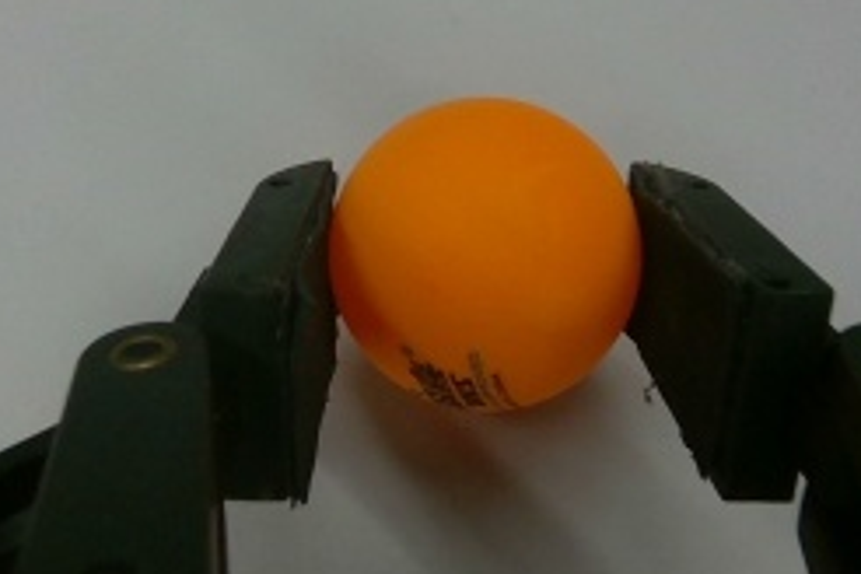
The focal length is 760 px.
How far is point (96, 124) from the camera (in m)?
0.134
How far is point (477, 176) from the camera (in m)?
0.075
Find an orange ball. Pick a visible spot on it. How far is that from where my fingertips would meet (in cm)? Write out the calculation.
Where the fingertips would meet: at (479, 221), depth ≈ 11.2 cm
Orange ball: at (484, 250), depth ≈ 7.2 cm
Ahead = object depth − fingertip depth = 7.2 − 11.2 = -4.0 cm
Right of the fingertips ≈ -0.3 cm
Down from the fingertips ≈ 0.0 cm
Distance = √(ahead² + right² + down²) = √((-4.0)² + (-0.3)² + 0.0²) = 4.0 cm
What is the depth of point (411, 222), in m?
0.075
